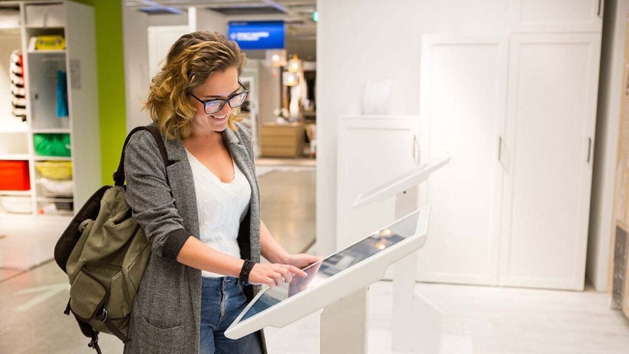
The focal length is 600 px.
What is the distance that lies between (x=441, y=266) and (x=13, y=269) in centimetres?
367

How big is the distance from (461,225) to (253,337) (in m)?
3.17

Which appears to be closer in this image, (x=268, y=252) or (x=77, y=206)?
(x=268, y=252)

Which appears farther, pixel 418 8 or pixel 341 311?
pixel 418 8

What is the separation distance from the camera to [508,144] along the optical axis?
455 centimetres

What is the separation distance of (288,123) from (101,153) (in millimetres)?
7679

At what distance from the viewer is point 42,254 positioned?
5.69m

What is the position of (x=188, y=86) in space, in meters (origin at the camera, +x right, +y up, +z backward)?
(-0.34, 0.24, -1.59)

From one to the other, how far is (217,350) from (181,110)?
72cm

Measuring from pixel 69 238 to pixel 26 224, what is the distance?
6.07 m

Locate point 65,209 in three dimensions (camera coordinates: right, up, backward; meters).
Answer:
(-3.08, -0.41, -7.37)

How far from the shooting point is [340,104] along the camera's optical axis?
5.14 metres

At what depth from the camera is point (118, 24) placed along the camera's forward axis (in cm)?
741

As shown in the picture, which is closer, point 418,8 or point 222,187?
point 222,187

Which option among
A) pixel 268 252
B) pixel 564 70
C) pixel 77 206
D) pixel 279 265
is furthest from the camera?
pixel 77 206

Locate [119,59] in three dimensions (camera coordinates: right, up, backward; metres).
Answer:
(-2.44, 1.47, -7.45)

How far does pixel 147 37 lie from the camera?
7.91 meters

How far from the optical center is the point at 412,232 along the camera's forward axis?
1.41m

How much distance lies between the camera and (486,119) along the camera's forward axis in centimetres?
455

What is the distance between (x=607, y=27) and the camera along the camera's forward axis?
182 inches

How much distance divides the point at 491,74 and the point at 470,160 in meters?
0.67

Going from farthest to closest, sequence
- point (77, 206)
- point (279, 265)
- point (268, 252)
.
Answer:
point (77, 206) > point (268, 252) > point (279, 265)

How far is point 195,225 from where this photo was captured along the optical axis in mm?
1621
